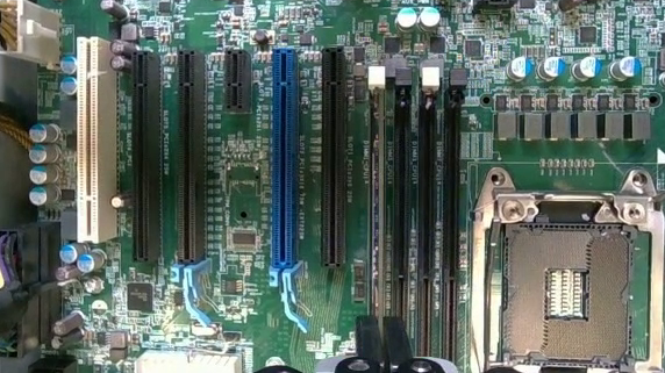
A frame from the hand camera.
The empty CPU socket measures 4.8 cm across.
The real-world distance between the green motherboard @ column 251, row 187 and the ram @ column 376, row 210 is approximately 5.5 cm.
